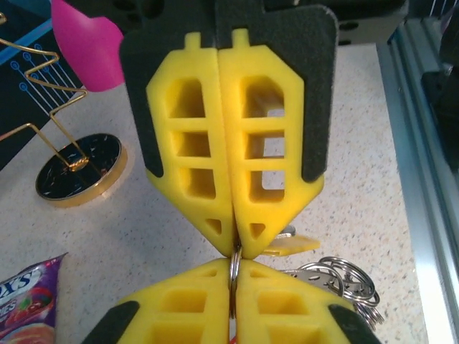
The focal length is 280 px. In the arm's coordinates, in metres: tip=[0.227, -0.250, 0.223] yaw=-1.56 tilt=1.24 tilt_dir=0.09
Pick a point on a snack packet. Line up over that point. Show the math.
Snack packet: pixel (29, 293)
Spot straight below the gripper: (233, 274)
Gap right in the image ~ -0.280 m
Gap up in the image ~ 0.075 m (as if seen from straight overhead; perspective puts the point's pixel below the landing spot)
Image right, in the arm's axes = (cos(yaw), sin(yaw)) = (cos(-1.56), sin(-1.56)) = (0.011, -1.000)
Image up, in the arm's axes = (-sin(yaw), cos(yaw)) = (1.000, 0.011)
Move = gap right * image right + gap up * image up = -0.280 * (0.011, -1.000) + 0.075 * (1.000, 0.011) = (0.072, 0.281) m
Goal = tip + move = (0.227, -0.250) + (0.072, 0.281) = (0.299, 0.031) m
Length of the move = sqrt(0.072**2 + 0.281**2) = 0.290 m
Lined up before the move (within 0.02 m)? 0.290 >= 0.02, so no
